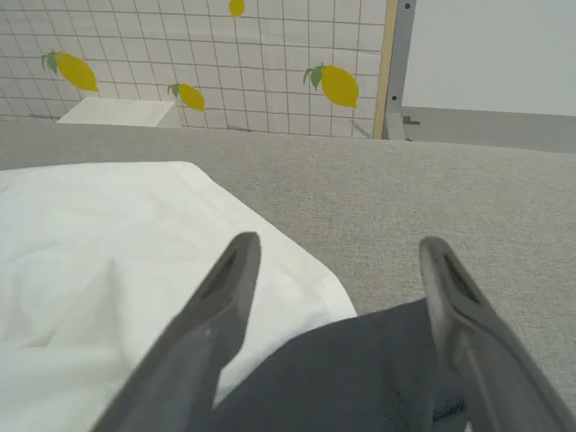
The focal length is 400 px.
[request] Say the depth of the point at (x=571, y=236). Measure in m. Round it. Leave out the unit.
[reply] 0.28
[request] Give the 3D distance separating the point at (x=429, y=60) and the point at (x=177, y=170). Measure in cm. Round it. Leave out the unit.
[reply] 87
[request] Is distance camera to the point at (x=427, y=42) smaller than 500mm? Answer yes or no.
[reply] no
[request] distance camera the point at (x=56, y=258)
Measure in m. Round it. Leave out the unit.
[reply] 0.26
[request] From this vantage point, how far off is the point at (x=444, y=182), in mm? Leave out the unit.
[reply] 337
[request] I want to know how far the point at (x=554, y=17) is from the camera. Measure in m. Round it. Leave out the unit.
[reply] 0.86
